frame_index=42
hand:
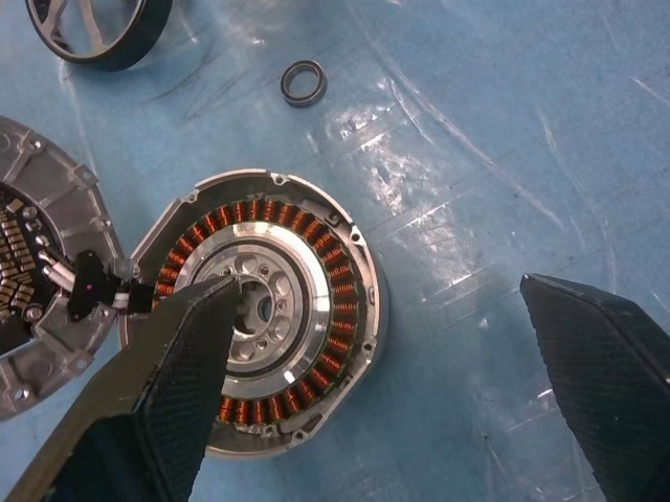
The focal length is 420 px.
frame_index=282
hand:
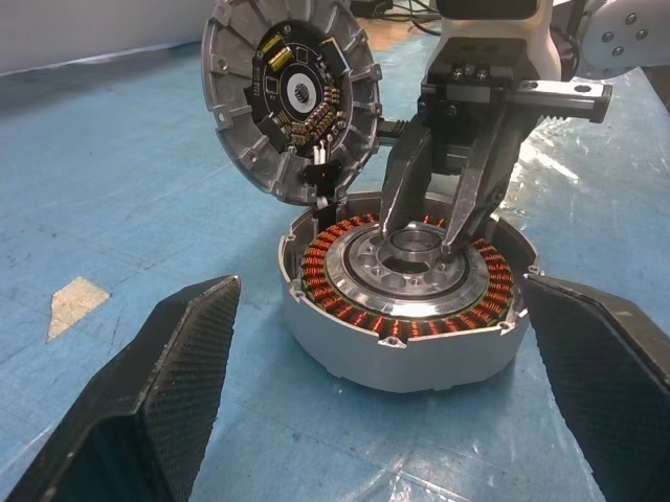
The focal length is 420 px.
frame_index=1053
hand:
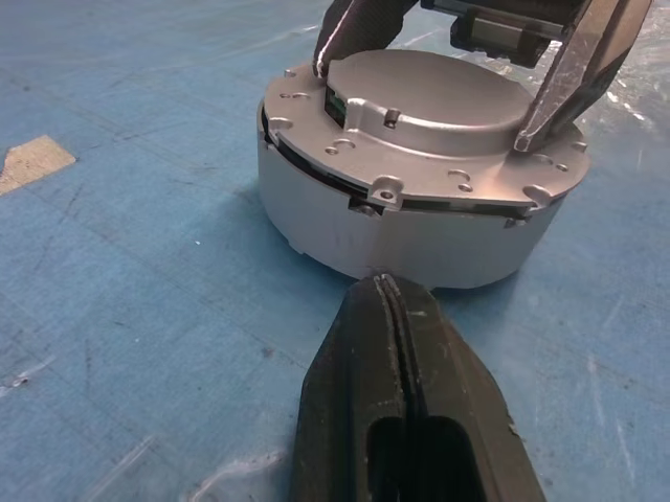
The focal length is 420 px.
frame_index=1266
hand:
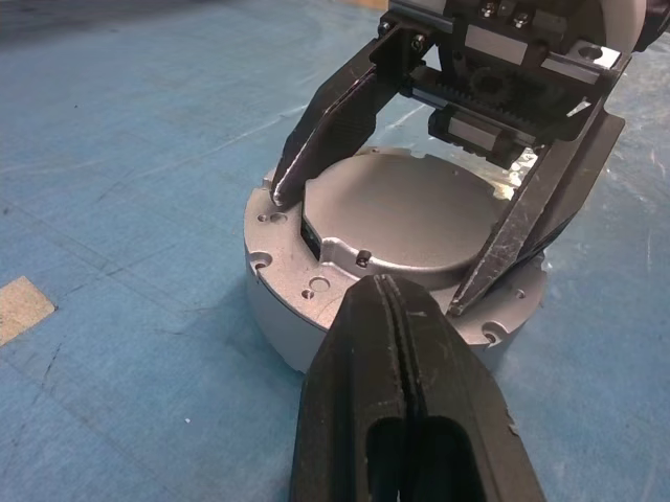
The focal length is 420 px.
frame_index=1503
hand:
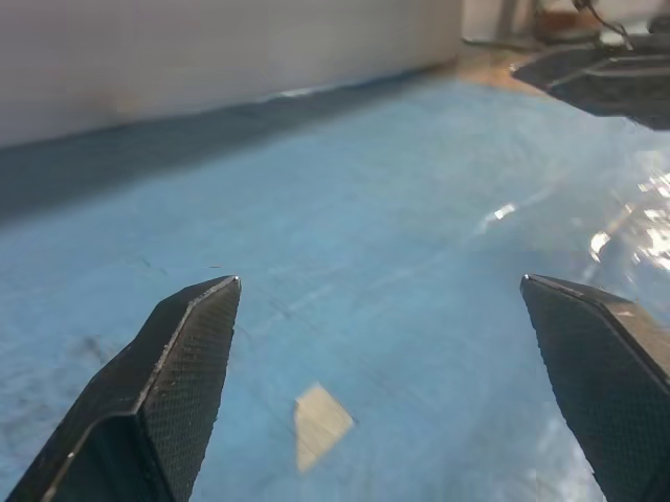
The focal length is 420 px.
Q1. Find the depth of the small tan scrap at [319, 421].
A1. About 174 mm.

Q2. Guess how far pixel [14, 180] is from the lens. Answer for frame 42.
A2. I'd say 121 mm.

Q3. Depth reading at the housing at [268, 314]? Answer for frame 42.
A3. Maybe 137 mm.

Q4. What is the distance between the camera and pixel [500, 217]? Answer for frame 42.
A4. Looks like 148 mm.

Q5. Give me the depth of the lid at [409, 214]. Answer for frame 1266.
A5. The depth is 119 mm.

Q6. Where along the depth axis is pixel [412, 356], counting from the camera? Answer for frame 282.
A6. Estimated at 122 mm.

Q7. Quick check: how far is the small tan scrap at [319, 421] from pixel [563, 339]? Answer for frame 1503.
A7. About 116 mm.

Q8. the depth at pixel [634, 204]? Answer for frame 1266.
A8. The camera is 223 mm from pixel [634, 204].

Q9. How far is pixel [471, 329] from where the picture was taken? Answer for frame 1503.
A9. Somewhere near 210 mm.

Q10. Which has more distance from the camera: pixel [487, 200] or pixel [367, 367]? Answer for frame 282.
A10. Probably pixel [487, 200].

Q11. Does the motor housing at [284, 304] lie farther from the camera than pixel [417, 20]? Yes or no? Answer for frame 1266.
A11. no

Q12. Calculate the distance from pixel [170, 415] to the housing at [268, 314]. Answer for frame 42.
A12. Around 72 mm, point to point.

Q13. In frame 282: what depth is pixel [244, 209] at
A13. 251 mm.

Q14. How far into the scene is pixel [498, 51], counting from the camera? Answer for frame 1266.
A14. I'd say 119 mm.

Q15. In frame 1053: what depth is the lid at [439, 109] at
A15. The camera is 101 mm from the lid at [439, 109].

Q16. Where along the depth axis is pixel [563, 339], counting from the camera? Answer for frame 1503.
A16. The depth is 86 mm.

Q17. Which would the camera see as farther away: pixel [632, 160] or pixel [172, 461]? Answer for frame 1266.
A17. pixel [632, 160]

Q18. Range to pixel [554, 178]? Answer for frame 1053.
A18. That's 98 mm.

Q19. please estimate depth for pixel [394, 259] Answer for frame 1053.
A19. Somewhere near 104 mm.

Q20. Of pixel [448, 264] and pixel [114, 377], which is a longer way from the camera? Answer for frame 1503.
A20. Pixel [448, 264] is more distant.

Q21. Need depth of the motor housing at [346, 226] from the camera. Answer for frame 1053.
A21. Depth: 100 mm.

